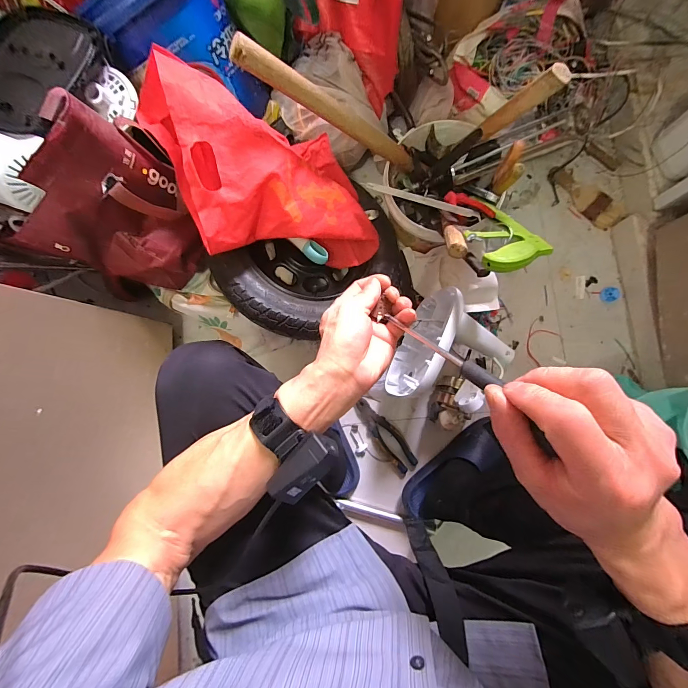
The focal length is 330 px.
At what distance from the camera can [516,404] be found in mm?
200

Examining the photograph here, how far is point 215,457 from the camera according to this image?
31.9cm

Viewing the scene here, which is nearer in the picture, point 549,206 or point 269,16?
point 269,16

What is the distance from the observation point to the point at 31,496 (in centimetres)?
48.7

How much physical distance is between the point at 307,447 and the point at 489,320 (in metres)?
0.605

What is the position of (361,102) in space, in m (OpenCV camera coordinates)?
(0.037, -0.525, 0.720)

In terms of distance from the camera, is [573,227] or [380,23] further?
[573,227]

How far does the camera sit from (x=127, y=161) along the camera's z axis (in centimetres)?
49.2

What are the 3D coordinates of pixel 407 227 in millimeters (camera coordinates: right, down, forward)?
(127, -232, 663)

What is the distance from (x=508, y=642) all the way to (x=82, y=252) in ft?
2.595

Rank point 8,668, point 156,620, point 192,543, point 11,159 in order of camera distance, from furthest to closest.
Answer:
point 11,159, point 192,543, point 156,620, point 8,668

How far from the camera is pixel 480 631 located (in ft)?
1.151

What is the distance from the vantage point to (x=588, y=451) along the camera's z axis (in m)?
0.165

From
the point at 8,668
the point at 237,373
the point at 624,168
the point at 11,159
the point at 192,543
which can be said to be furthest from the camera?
the point at 624,168

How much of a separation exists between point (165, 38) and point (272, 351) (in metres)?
0.603

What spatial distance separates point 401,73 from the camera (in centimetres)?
65.9

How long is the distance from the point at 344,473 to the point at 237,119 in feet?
2.236

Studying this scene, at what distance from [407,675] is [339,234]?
56.8cm

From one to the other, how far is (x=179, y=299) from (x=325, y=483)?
0.499 meters

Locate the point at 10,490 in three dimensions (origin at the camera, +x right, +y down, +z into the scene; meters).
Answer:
(-0.463, 0.204, 0.460)

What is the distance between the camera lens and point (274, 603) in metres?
0.365

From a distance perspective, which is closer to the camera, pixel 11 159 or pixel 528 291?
pixel 11 159

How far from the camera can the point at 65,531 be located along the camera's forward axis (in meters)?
0.534
